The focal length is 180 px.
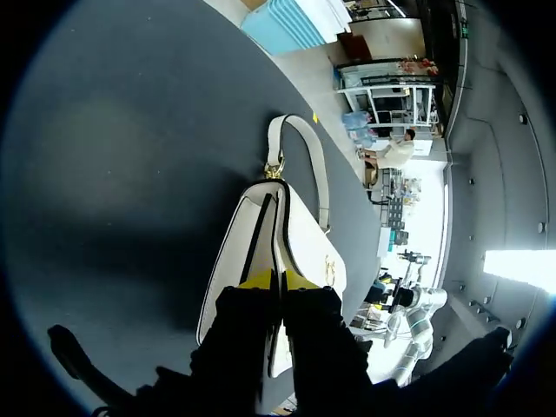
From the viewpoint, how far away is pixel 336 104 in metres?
2.763

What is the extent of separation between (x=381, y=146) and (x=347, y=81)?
197.3 centimetres

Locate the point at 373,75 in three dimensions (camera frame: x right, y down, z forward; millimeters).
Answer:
(1701, -2352, 2329)

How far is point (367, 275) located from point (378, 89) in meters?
3.282

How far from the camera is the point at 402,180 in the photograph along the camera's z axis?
478.7 centimetres

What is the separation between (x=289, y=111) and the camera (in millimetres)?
211

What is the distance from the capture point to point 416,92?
7.030 feet

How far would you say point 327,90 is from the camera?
2438 mm

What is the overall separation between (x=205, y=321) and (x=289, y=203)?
0.383ft

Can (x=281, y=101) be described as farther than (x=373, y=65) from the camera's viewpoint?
No

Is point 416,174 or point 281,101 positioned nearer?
point 281,101

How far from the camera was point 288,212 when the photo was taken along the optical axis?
131 millimetres

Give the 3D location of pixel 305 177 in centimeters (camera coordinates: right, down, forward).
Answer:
(3.8, -4.0, 25.1)

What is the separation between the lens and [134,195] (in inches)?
3.39

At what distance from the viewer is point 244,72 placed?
0.478ft

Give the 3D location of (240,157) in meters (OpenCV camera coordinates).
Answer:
(-0.033, -0.043, 0.155)

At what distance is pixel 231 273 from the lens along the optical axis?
0.134m

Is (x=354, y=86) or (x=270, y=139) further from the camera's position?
(x=354, y=86)

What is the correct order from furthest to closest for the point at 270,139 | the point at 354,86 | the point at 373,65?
1. the point at 354,86
2. the point at 373,65
3. the point at 270,139

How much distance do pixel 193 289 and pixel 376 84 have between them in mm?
3670

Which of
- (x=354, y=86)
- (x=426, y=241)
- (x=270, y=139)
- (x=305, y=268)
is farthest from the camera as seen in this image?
(x=426, y=241)

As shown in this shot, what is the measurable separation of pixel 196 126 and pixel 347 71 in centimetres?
378.4

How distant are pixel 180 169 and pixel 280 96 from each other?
0.501 ft
